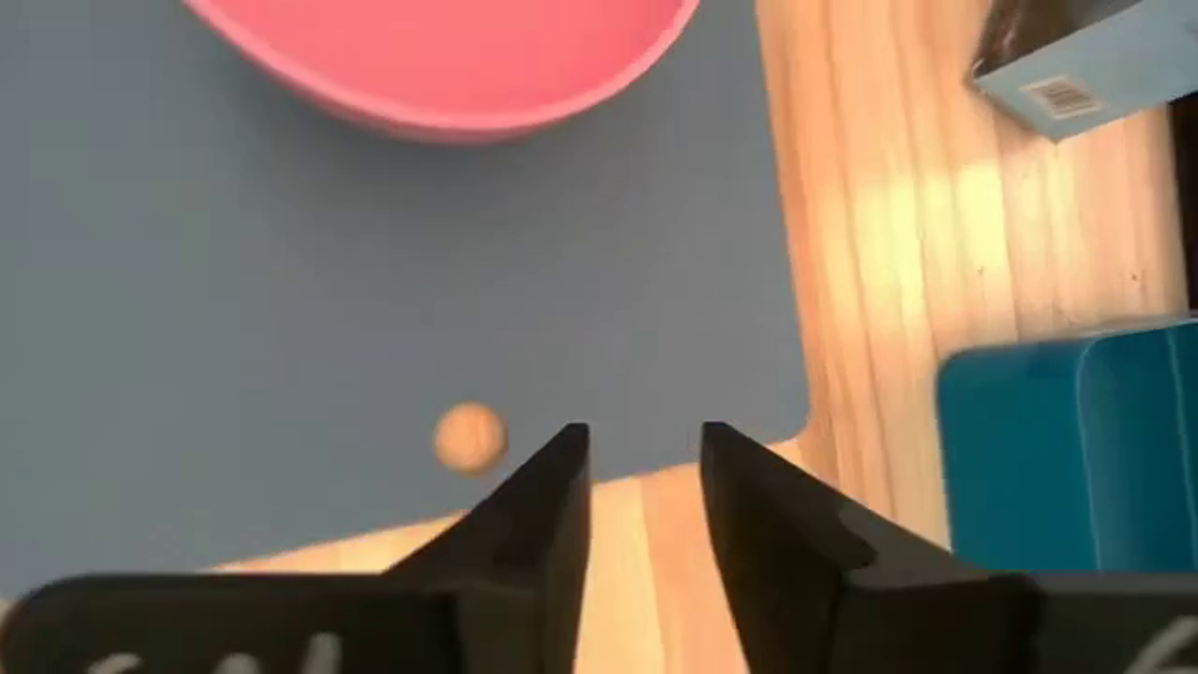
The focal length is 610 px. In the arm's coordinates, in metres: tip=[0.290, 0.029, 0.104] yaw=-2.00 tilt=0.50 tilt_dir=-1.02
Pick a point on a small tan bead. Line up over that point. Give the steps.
Small tan bead: at (468, 435)
Going straight down, the gripper lands at: (529, 407)
Gap right in the image ≈ -0.022 m
Gap up in the image ≈ -0.009 m
Image right, in the arm's axes = (cos(yaw), sin(yaw)) = (cos(-2.00), sin(-2.00)) = (-0.416, -0.909)
Image up, in the arm's axes = (-sin(yaw), cos(yaw)) = (0.909, -0.416)
Move = gap right × image right + gap up × image up = -0.022 × (-0.416, -0.909) + (-0.009) × (0.909, -0.416) = (0.001, 0.024) m
Goal = tip + move = (0.290, 0.029) + (0.001, 0.024) = (0.291, 0.053) m
Distance to move = √(0.001² + 0.024²) = 0.024 m
Already lined up (within 0.02 m)? 0.024 ≥ 0.02, so no
